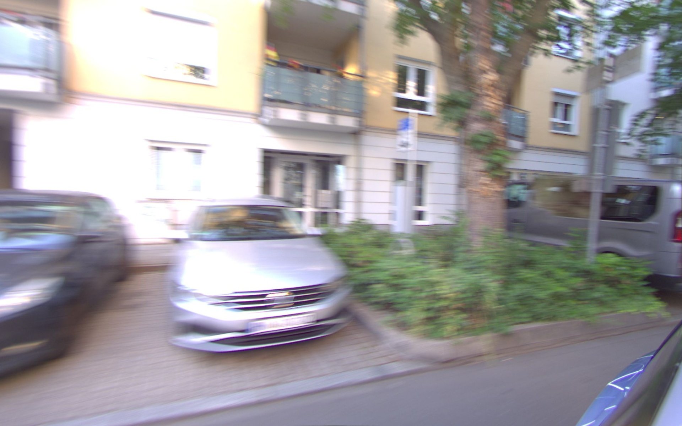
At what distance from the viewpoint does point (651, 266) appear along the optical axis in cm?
536

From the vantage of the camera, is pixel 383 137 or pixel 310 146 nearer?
pixel 310 146

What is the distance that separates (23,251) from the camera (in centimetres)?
323

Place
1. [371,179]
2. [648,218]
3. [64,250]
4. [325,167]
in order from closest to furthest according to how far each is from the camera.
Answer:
1. [64,250]
2. [648,218]
3. [371,179]
4. [325,167]

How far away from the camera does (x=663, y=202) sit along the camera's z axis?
5261mm

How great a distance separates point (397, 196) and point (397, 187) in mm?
189

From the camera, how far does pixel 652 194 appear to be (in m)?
6.18

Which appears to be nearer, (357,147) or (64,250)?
(64,250)

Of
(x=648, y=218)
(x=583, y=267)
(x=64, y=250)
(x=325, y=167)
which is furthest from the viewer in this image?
(x=325, y=167)

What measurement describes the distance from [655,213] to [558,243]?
6.11 feet

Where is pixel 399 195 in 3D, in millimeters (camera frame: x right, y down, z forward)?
(1433, -300, 7999)

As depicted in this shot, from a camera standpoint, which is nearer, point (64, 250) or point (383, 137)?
point (64, 250)

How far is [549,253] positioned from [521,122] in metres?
8.03

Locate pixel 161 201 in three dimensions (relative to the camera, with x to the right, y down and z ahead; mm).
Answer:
(-4028, -156, 8130)

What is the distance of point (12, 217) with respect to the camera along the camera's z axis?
204 inches

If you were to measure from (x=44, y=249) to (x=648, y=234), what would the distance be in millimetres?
7872

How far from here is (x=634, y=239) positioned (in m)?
5.64

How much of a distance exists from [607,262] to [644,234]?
1.43 meters

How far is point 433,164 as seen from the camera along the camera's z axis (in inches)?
447

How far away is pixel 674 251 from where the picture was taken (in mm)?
5178

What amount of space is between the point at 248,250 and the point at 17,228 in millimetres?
3280

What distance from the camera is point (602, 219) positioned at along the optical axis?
19.9 ft

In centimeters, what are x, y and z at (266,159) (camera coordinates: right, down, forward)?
(-243, -164, 1230)
